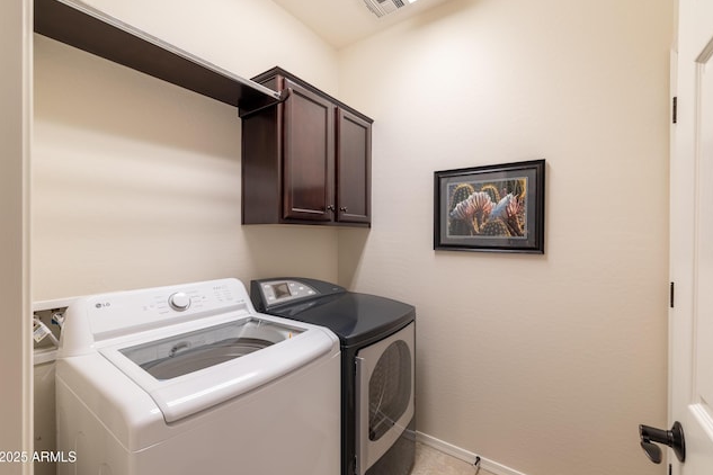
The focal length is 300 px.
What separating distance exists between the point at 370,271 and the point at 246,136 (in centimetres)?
122

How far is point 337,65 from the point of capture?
95.1 inches

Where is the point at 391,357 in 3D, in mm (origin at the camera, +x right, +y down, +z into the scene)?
(183, 627, 1557)

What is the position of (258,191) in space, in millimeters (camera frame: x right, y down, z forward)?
(-545, -254, 1661)

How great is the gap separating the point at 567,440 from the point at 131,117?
2654 millimetres

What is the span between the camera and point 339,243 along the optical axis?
8.00ft

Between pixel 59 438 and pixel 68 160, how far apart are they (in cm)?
101

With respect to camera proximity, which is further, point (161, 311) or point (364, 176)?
point (364, 176)

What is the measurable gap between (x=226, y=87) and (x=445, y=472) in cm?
243

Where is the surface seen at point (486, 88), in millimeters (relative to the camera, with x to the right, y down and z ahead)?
(765, -880, 1758)

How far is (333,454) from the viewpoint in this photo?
1.20m

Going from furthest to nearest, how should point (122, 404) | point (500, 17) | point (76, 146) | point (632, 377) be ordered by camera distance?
1. point (500, 17)
2. point (632, 377)
3. point (76, 146)
4. point (122, 404)

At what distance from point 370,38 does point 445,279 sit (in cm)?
184

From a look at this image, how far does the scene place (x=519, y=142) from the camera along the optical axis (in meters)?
1.66

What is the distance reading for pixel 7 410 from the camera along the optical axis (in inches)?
16.8

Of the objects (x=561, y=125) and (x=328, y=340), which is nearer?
(x=328, y=340)

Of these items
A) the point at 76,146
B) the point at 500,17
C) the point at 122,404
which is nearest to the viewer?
the point at 122,404

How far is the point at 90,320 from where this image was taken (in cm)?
106

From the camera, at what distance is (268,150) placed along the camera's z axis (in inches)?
63.2

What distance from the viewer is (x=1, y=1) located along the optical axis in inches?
16.6

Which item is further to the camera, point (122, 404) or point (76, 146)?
point (76, 146)

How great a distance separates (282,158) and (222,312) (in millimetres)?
822

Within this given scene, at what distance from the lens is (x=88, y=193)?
1.21 meters
